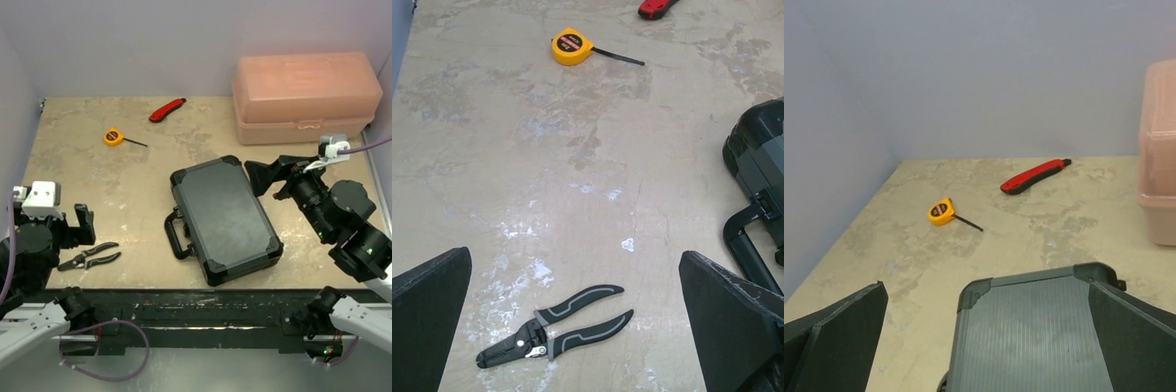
**Does the TCP fall short of the ribbed lid at (1032, 335) after 50 mm along its heading?
A: No B: Yes**
B

**need to line the fingers up with the ribbed lid at (1032, 335), which way, left or right?
A: right B: left**
A

